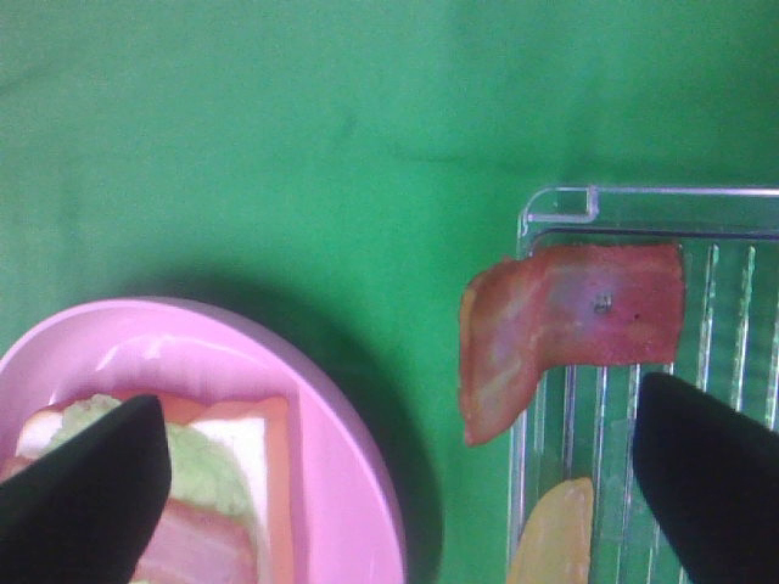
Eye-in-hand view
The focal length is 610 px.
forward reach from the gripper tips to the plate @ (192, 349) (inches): 5.6
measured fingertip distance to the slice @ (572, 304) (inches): 4.7
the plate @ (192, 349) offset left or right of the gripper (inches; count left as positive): 3.3
